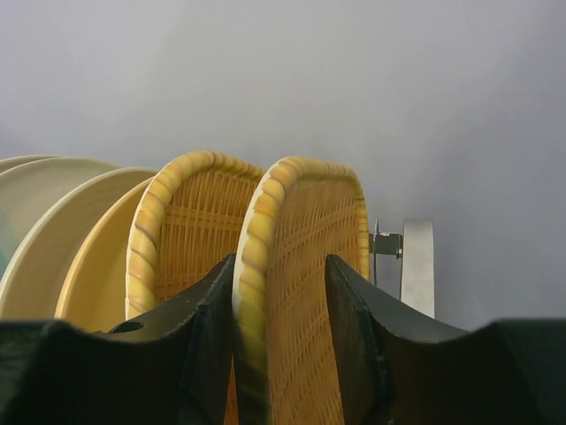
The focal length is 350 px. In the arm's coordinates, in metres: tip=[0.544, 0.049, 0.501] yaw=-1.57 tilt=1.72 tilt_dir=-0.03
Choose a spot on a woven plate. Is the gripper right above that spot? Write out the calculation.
Woven plate: pixel (305, 216)
Going straight down, the gripper lands at: (282, 261)
Offset right in the picture ≈ 0.010 m
Offset up in the picture ≈ 0.035 m
Picture right, in the arm's axes = (cos(yaw), sin(yaw)) = (cos(-1.57), sin(-1.57)) = (0.001, -1.000)
Picture up, in the arm's axes = (-sin(yaw), cos(yaw)) = (1.000, 0.001)
Move = offset right × picture right + offset up × picture up = 0.010 × (0.001, -1.000) + 0.035 × (1.000, 0.001) = (0.035, -0.010) m
Goal = tip + move = (0.544, 0.049) + (0.035, -0.010) = (0.579, 0.039) m
Length of the move = √(0.035² + (-0.010)²) = 0.036 m
Lined up (within 0.02 m)? 0.036 ≥ 0.02, so no
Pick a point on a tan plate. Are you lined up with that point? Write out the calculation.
Tan plate: pixel (38, 267)
Going straight down, the gripper lands at: (282, 261)
Offset right in the picture ≈ -0.132 m
Offset up in the picture ≈ 0.020 m
Picture right, in the arm's axes = (cos(yaw), sin(yaw)) = (cos(-1.57), sin(-1.57)) = (0.001, -1.000)
Picture up, in the arm's axes = (-sin(yaw), cos(yaw)) = (1.000, 0.001)
Move = offset right × picture right + offset up × picture up = -0.132 × (0.001, -1.000) + 0.020 × (1.000, 0.001) = (0.020, 0.132) m
Goal = tip + move = (0.544, 0.049) + (0.020, 0.132) = (0.564, 0.181) m
Length of the move = √(0.020² + 0.132²) = 0.134 m
Lined up (within 0.02 m)? 0.134 ≥ 0.02, so no
